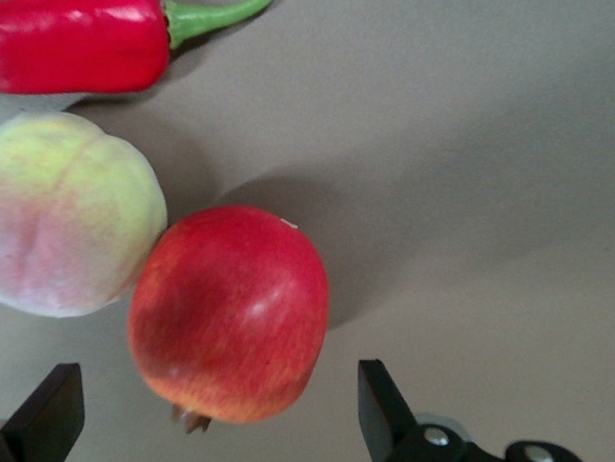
Determine the displacement, expressed in the gripper frame, that brings the fingertips to the chili.
[1] right by 38 millimeters, then up by 114 millimeters, then forward by 2 millimeters [2] left by 38 millimeters, then up by 114 millimeters, then forward by 2 millimeters [3] left by 38 millimeters, then down by 114 millimeters, then forward by 2 millimeters [4] right by 38 millimeters, then down by 114 millimeters, then forward by 2 millimeters
2
how far sideways is the fruit at 53,212 from the tool tip
[1] right by 52 millimeters [2] left by 52 millimeters
2
In the wrist-mounted camera's frame, is an up or a down shift needed to point at the fruit at 53,212?
[1] up [2] down
1
Where along the depth axis is the fruit at 53,212, counting from the camera?
[1] 147 millimeters [2] 78 millimeters [3] 276 millimeters [4] 519 millimeters
1
